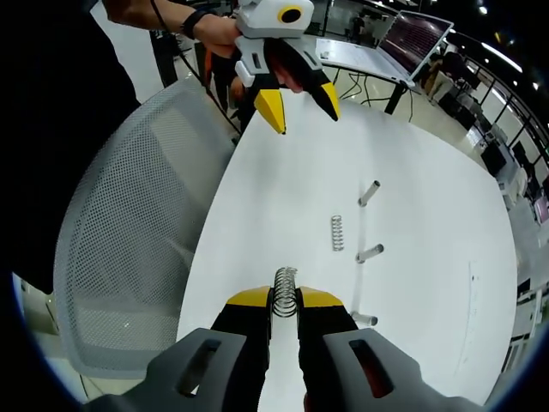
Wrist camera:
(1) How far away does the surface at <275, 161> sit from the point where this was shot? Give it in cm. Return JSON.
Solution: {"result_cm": 31.4}
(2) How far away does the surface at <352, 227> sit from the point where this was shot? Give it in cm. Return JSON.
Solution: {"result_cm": 26.4}
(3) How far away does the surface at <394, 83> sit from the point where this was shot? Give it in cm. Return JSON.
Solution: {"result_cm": 29.8}
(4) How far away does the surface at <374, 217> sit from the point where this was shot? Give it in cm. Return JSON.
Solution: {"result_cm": 27.3}
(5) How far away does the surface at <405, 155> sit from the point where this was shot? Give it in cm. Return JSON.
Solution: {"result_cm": 35.3}
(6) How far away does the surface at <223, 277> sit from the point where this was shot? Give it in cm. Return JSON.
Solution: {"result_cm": 22.2}
